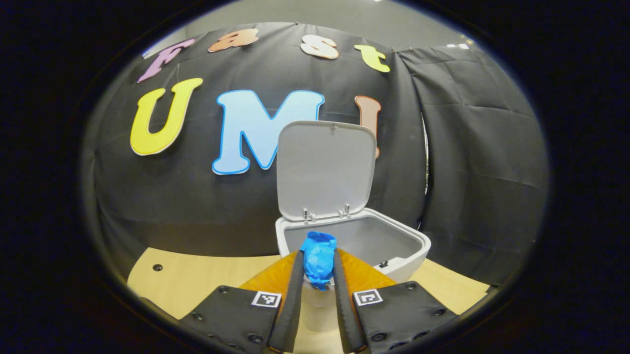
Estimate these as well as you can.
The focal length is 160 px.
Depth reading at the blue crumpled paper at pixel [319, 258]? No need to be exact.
Estimated at 122 millimetres.
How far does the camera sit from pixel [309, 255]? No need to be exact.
The camera is 126 millimetres from pixel [309, 255].
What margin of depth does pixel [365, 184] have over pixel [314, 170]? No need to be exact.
Just about 50 millimetres.
